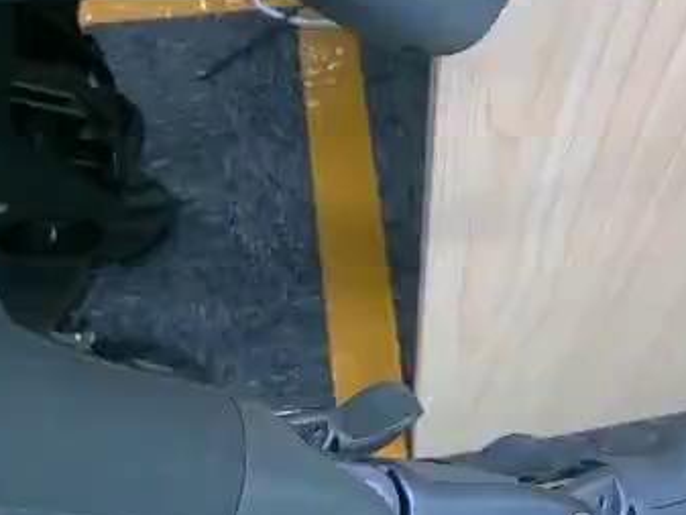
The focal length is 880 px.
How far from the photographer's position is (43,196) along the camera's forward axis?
412mm

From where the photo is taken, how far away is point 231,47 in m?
0.928

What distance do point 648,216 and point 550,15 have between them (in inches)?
6.54

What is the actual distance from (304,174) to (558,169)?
0.530m

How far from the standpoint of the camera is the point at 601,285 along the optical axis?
469mm

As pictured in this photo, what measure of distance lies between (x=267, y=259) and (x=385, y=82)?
0.231 m

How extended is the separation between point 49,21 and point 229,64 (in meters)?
0.509

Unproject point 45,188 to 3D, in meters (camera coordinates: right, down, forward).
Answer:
(-0.124, -0.031, 0.406)

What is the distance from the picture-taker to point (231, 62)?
0.919 meters

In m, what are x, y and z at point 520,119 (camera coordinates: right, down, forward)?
(0.065, -0.051, 0.314)

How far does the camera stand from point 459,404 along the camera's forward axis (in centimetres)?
61.8

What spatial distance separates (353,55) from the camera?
0.928m

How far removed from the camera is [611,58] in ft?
0.940

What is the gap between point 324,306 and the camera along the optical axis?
807 millimetres

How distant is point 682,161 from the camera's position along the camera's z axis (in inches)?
14.09

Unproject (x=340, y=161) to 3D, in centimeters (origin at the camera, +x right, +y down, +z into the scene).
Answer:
(0.2, -9.4, 87.1)

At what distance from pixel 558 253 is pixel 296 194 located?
46.1 cm
